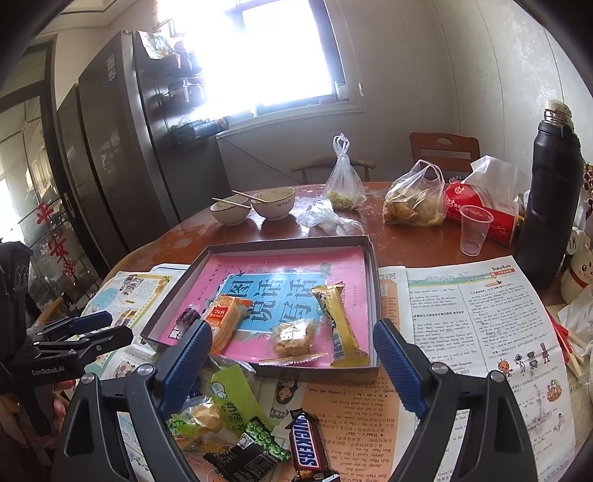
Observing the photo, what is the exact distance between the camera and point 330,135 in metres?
1.181

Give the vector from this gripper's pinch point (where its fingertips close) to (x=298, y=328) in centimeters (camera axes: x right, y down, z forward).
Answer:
(0.3, 3.3, 9.3)

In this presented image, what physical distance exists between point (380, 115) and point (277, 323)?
1.287 metres

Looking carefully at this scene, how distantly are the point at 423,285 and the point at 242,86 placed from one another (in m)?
1.530

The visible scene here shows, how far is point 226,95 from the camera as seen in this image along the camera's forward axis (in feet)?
3.845

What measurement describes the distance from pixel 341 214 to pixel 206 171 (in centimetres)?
99.3

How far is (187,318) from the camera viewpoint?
0.278 m

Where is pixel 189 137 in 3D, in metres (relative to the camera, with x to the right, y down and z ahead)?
(-0.483, -0.566, 0.866)

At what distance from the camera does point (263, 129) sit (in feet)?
4.001

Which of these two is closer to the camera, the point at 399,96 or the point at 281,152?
the point at 399,96

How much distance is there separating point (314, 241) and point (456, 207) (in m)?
0.313

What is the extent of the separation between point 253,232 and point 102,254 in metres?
1.501

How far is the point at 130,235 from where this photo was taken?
1.037m

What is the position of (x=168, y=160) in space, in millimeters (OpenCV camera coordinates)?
(-595, -467, 885)

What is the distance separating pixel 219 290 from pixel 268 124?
1208 millimetres

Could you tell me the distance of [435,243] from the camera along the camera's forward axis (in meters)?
0.362

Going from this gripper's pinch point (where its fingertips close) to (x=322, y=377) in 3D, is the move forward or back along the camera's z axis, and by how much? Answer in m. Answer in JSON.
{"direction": "forward", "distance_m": 0.068}

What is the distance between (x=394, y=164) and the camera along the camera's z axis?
1182 mm

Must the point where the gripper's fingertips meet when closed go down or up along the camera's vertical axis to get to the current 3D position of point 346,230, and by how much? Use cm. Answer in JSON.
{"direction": "up", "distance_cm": 8.8}

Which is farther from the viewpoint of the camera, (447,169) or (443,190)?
(447,169)

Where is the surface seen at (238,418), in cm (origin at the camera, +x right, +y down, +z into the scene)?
(-5.2, 14.7, 16.9)

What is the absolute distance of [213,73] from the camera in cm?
106.5

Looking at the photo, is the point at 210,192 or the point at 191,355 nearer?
the point at 191,355

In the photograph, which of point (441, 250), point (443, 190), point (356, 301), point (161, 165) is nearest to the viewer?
point (356, 301)

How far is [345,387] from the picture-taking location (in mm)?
201

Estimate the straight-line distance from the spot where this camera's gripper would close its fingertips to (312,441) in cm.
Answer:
11.9

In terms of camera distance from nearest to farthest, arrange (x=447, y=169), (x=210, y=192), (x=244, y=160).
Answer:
(x=447, y=169) → (x=210, y=192) → (x=244, y=160)
